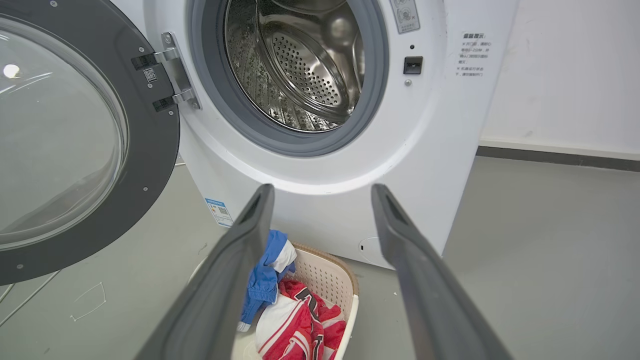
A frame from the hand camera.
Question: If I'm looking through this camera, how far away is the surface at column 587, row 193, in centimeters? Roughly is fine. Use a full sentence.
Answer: The surface at column 587, row 193 lies at roughly 72 cm from the camera.

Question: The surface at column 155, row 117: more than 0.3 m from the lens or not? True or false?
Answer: True.

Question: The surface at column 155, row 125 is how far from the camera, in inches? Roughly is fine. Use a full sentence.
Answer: From where the picture was taken, the surface at column 155, row 125 is about 17 in away.

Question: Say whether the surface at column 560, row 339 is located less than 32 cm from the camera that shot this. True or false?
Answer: False.

